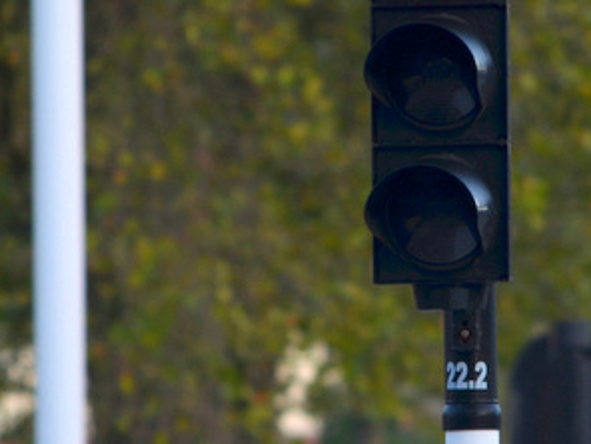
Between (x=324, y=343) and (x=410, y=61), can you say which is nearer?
(x=410, y=61)

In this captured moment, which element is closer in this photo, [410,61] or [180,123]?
[410,61]

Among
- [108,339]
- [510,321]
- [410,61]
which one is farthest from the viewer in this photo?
[510,321]

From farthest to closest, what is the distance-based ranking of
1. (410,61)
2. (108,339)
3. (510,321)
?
1. (510,321)
2. (108,339)
3. (410,61)

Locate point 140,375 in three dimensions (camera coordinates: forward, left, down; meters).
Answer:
(27.17, 0.93, 0.91)

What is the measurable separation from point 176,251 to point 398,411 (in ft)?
12.5

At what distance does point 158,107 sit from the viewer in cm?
2806

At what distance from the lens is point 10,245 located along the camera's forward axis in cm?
2831

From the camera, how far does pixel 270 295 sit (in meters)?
28.0

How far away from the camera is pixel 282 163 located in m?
30.1

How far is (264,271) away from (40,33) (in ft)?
37.1

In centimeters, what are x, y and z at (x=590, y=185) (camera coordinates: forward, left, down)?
(3083, -201, -25)

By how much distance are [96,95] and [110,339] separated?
176 cm

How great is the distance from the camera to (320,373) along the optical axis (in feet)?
101

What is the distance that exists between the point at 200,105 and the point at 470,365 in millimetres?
18090

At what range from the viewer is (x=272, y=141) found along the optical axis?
29.2 metres

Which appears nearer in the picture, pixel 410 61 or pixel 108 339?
pixel 410 61

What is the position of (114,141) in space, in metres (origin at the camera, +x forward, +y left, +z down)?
(27.08, 1.08, -0.48)

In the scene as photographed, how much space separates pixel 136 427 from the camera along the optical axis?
2769 cm

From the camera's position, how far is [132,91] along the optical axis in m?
27.9

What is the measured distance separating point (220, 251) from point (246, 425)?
45.7 inches

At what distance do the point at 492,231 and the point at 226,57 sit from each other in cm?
1688

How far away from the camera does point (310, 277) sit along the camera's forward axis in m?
29.3
